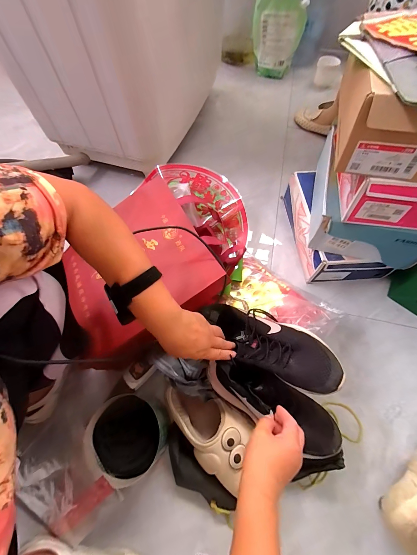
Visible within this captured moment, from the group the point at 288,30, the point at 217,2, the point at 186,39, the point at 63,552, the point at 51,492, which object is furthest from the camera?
the point at 288,30

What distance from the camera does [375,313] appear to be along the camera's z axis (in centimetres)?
64.5

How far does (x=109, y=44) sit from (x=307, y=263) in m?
0.774

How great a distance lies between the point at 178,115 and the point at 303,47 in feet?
2.633

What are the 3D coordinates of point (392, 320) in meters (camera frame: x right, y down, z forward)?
(0.475, 0.108, 0.638)

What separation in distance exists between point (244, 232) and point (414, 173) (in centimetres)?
36.1

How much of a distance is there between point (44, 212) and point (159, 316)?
188 millimetres

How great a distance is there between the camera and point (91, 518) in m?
0.422

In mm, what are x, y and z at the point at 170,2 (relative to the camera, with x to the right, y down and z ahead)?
(-96, -711, 599)

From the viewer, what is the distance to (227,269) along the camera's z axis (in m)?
0.651

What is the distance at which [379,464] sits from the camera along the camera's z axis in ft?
1.666

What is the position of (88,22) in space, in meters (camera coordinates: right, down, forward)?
(-0.275, -0.587, 0.538)

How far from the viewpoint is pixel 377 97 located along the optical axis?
30.4 centimetres

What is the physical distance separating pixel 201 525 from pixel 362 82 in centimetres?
83.6

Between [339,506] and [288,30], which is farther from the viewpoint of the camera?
[288,30]

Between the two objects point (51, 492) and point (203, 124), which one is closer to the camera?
point (51, 492)

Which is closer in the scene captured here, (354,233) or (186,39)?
(354,233)

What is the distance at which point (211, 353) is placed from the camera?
418mm

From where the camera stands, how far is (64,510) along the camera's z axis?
0.442 m

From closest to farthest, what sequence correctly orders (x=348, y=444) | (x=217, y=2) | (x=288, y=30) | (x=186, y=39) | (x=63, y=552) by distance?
1. (x=63, y=552)
2. (x=348, y=444)
3. (x=186, y=39)
4. (x=217, y=2)
5. (x=288, y=30)

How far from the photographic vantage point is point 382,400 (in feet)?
1.839

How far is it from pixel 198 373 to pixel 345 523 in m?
0.380

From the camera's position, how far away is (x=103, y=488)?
400 millimetres
